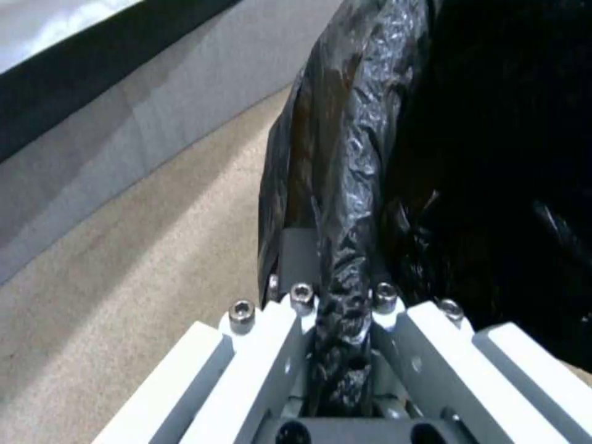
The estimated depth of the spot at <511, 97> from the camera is 17 centimetres.
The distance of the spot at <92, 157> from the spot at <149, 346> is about 24 centimetres.
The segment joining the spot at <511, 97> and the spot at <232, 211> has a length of 44 centimetres.
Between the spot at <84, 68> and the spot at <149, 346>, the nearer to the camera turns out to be the spot at <84, 68>.
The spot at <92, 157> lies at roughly 47 centimetres from the camera.
